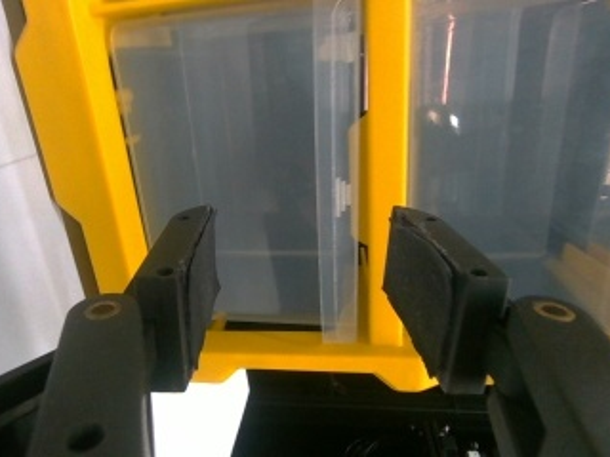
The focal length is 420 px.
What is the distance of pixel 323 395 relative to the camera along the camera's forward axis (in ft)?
3.872

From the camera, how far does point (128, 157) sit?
0.139 m

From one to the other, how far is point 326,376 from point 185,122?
3.752 ft

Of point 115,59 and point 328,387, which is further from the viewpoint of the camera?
point 328,387

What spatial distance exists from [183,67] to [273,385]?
3.824 ft

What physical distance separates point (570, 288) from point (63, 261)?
0.200m

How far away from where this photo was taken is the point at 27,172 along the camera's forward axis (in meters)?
0.123

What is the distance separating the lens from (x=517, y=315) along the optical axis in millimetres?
71

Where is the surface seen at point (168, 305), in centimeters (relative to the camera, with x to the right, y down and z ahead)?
(-2.4, 1.4, 7.2)

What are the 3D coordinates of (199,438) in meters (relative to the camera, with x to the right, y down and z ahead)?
(-0.071, 0.140, 0.270)

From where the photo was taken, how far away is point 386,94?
0.123 meters

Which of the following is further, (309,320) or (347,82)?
(309,320)

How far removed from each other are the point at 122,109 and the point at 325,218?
7.6 cm

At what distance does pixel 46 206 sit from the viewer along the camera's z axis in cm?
13.1

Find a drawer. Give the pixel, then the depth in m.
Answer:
(246,179), 0.138 m

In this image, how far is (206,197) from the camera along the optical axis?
14.2 centimetres

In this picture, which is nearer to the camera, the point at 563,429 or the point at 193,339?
the point at 563,429

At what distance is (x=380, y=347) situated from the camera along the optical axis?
15.1 centimetres
